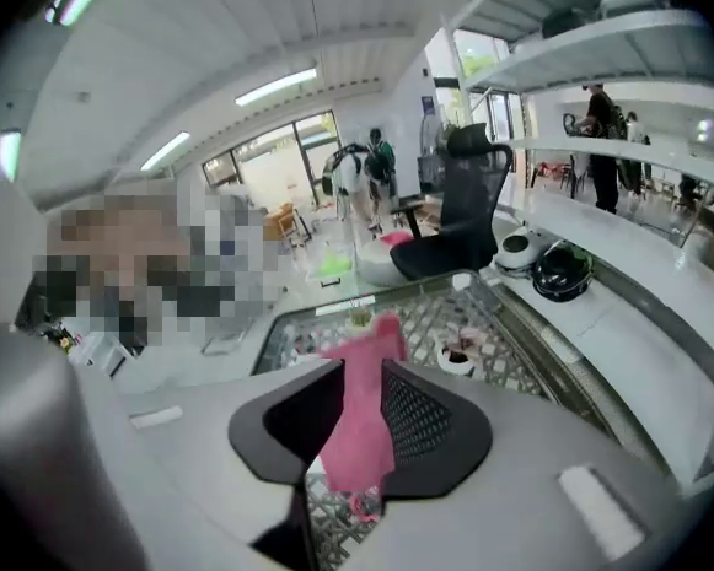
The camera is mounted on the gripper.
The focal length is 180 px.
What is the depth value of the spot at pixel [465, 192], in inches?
35.8 in

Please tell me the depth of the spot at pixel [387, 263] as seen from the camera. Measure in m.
1.509 m

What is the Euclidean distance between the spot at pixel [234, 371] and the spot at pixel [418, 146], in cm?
490.5 cm

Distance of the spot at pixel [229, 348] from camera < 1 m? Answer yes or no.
No

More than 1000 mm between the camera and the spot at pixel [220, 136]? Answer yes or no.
Yes

